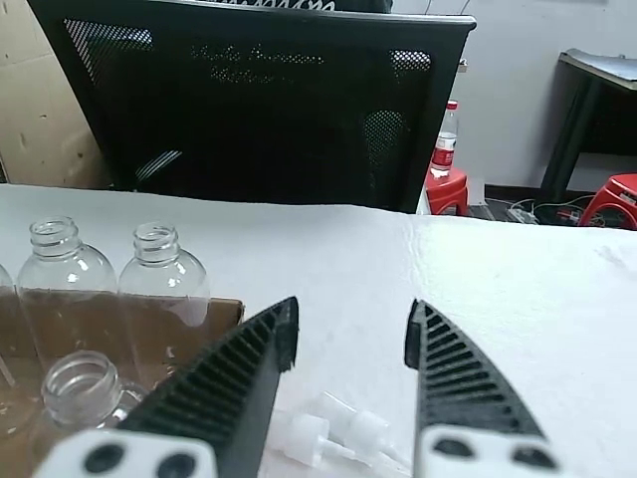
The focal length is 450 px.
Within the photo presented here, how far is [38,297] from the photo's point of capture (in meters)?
0.217

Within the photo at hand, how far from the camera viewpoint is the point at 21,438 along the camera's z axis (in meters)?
0.241

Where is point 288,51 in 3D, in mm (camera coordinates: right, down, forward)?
(-44, -213, 509)

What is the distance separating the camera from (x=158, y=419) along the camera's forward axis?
0.083m

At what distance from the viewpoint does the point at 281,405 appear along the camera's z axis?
277mm

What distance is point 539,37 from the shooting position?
1886 mm

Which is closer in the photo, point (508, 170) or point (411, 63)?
point (411, 63)

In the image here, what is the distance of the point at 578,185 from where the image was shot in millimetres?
2118

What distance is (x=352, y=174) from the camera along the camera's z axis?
63.5 centimetres

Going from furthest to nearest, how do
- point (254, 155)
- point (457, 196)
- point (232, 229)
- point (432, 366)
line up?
1. point (457, 196)
2. point (254, 155)
3. point (232, 229)
4. point (432, 366)

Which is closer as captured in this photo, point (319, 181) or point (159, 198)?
point (159, 198)

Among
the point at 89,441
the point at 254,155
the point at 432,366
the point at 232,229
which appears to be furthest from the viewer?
the point at 254,155

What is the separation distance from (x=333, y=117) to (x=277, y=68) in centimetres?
9.2

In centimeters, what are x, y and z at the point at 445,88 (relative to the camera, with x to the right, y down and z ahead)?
(13.7, -17.5, 52.1)

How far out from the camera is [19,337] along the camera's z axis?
0.262 metres

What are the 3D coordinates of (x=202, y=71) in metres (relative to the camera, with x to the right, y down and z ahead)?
(-0.151, -0.204, 0.547)

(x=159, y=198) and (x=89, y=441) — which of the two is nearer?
(x=89, y=441)

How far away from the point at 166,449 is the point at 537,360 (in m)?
0.310

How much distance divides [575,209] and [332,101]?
6.511ft

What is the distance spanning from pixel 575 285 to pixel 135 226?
416 mm

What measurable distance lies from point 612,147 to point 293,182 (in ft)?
6.172

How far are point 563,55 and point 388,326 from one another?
2.021 m

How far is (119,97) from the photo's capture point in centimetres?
58.8
